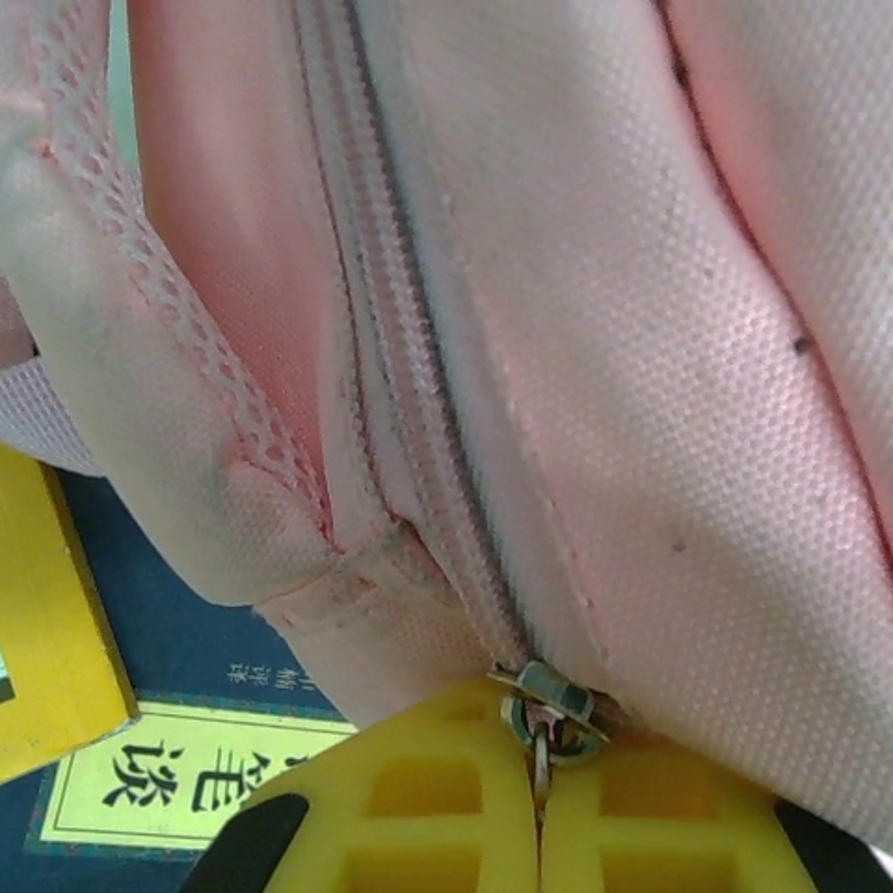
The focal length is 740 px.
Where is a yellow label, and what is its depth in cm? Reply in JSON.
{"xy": [160, 786], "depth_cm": 16.3}
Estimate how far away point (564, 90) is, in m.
0.053
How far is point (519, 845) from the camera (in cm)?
5.7
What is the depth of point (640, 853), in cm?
5.8
